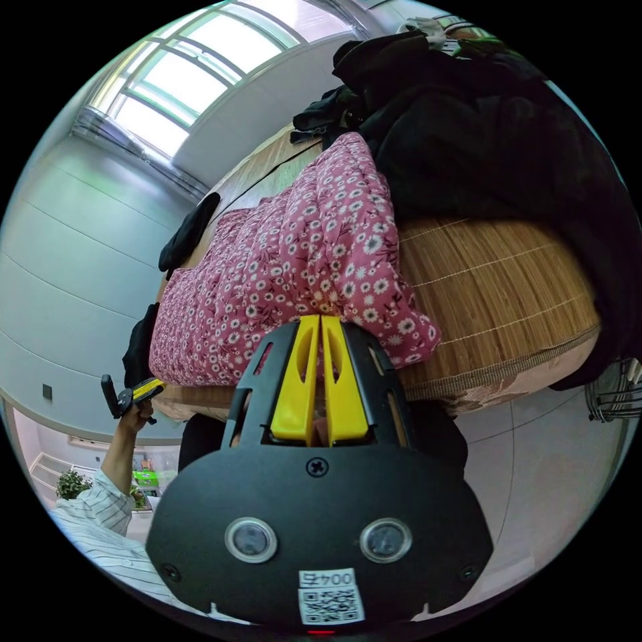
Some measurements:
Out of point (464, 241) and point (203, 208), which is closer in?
point (464, 241)
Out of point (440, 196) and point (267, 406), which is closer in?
point (267, 406)
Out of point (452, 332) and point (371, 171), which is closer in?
point (371, 171)
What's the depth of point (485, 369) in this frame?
16.0 centimetres
